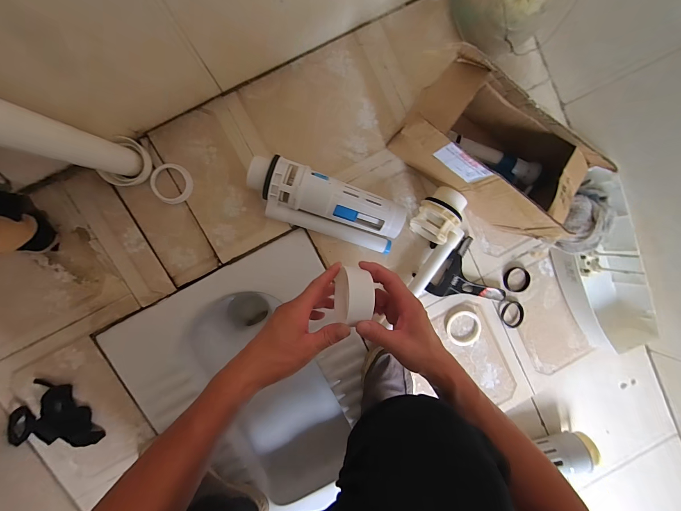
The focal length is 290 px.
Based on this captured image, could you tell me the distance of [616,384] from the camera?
69.7 centimetres

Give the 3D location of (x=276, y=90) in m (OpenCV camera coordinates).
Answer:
(-0.117, -0.304, 0.540)

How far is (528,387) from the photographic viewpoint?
65.3cm

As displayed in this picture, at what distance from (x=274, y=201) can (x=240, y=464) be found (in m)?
0.543

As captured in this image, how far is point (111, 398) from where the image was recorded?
56.3 centimetres

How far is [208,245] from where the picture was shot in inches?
21.90

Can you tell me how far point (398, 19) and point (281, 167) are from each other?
36.4 centimetres

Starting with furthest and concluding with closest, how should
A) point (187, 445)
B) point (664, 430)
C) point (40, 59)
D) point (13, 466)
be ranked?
point (664, 430) → point (13, 466) → point (40, 59) → point (187, 445)

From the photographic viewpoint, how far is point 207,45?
41.3 centimetres

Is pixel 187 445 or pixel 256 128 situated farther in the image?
pixel 256 128

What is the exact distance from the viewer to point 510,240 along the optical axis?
0.614m

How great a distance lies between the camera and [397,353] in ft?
1.161

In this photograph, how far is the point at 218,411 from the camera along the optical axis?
291 mm

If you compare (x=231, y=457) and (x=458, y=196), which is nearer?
(x=458, y=196)

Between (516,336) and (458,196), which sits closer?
(458,196)

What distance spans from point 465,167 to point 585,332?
0.512 m

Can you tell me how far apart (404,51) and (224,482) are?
0.911 metres

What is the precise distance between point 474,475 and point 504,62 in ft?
2.202

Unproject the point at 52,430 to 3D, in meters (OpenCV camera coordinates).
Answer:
(-0.535, 0.325, 0.545)

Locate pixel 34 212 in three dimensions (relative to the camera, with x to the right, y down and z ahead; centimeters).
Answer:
(-52.9, -7.5, 50.7)

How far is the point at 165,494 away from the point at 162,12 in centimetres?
49.3

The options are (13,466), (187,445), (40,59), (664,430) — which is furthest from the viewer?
(664,430)

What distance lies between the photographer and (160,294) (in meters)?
0.555
